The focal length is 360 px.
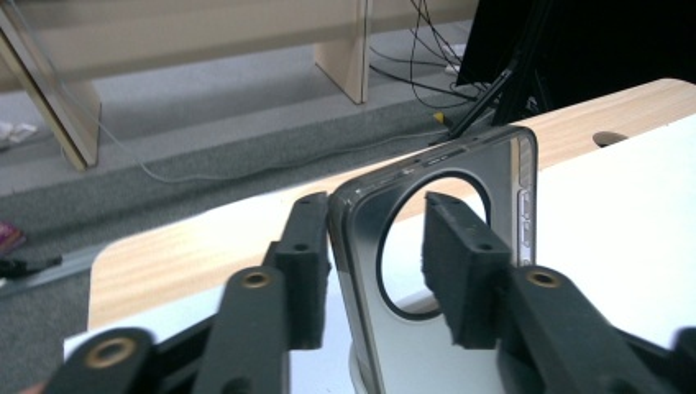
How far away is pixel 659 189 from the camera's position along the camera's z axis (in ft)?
1.079

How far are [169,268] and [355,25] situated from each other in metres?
1.460

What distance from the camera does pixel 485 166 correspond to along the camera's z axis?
0.350 feet

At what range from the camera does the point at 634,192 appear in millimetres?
325

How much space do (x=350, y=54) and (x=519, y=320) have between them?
1729 millimetres

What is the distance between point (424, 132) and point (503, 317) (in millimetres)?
1598

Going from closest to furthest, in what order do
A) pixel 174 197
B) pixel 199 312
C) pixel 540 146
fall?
pixel 199 312 → pixel 540 146 → pixel 174 197

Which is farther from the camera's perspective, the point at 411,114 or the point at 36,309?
the point at 411,114

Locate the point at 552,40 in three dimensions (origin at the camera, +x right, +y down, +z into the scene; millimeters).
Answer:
(722, -553, 1245)

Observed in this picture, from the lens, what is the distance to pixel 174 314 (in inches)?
9.31

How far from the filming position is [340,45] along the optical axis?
171.1cm

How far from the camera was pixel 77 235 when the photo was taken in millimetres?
1175

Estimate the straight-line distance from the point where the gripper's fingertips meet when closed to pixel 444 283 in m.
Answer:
0.033

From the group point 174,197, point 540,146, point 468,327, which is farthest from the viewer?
point 174,197

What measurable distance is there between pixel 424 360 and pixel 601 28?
1384mm

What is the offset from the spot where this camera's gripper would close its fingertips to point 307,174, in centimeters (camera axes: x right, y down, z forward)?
(-16.4, -9.5, 127.7)

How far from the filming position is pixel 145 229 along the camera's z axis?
1.198 metres

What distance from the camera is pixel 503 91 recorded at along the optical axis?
1.422 meters

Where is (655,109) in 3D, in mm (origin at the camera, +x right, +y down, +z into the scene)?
(415, -119, 476)

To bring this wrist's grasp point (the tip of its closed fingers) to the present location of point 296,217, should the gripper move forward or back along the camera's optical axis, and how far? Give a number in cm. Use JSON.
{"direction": "back", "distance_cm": 2.6}

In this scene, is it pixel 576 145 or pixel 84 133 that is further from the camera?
pixel 84 133

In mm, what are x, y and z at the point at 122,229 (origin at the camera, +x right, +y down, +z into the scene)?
(-762, 108, 1199)

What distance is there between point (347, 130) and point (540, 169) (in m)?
1.280

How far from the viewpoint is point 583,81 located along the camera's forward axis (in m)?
1.204

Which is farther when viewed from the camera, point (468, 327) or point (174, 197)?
point (174, 197)

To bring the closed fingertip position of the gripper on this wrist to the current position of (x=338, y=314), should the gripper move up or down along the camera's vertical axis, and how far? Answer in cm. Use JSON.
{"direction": "down", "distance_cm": 7.0}

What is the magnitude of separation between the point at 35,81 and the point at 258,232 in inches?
51.99
